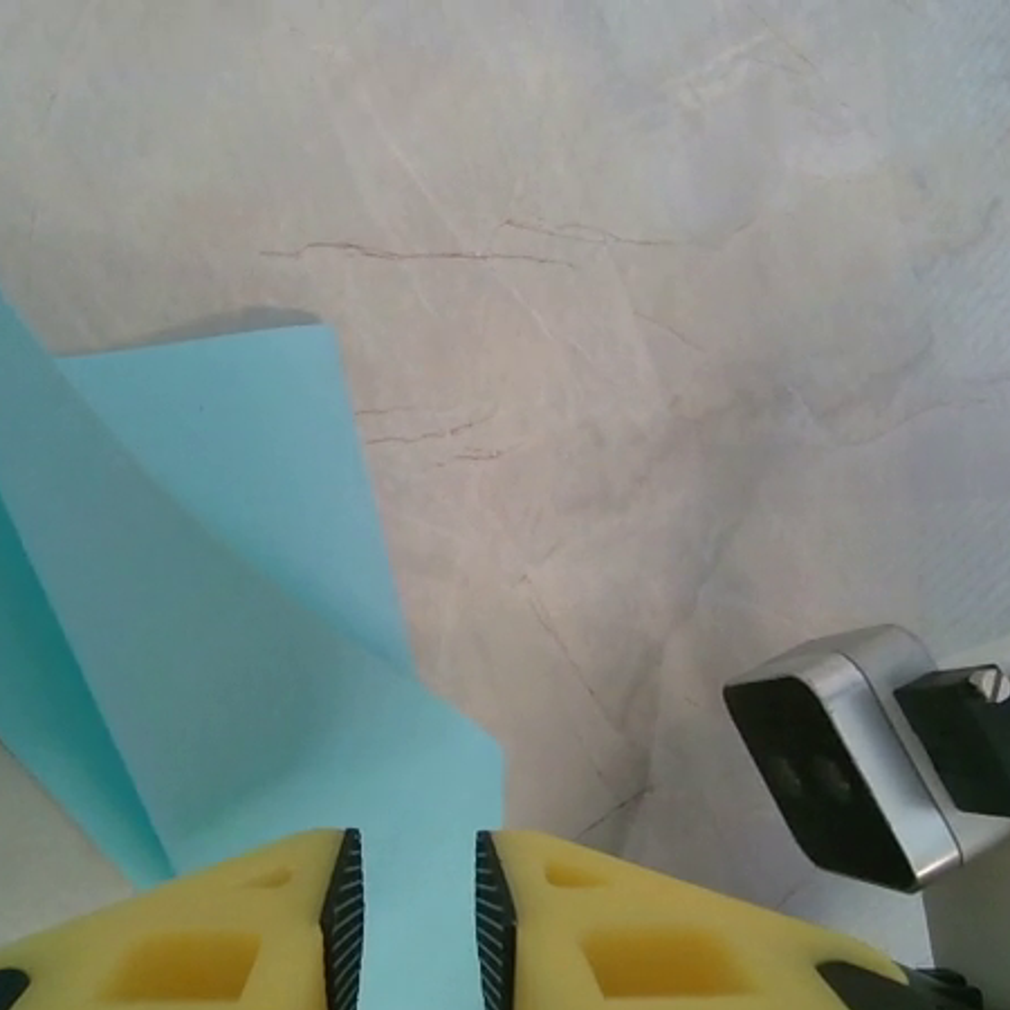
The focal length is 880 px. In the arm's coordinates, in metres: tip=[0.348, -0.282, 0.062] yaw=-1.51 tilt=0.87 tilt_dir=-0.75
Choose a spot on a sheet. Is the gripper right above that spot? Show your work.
Sheet: pixel (189, 609)
Spot straight below the gripper: (219, 813)
Error right in the picture: about -0.005 m
Error up in the picture: about 0.028 m
Picture right, in the arm's axes = (cos(yaw), sin(yaw)) = (cos(-1.51), sin(-1.51)) = (0.061, -0.998)
Picture up, in the arm's axes = (-sin(yaw), cos(yaw)) = (0.998, 0.061)
Move = error right * picture right + error up * picture up = -0.005 * (0.061, -0.998) + 0.028 * (0.998, 0.061) = (0.028, 0.007) m
New position = tip + move = (0.348, -0.282) + (0.028, 0.007) = (0.376, -0.275) m
Distance to move = sqrt(0.028^2 + 0.007^2) = 0.029 m
Lined up (within 0.02 m)? 0.029 >= 0.02, so no
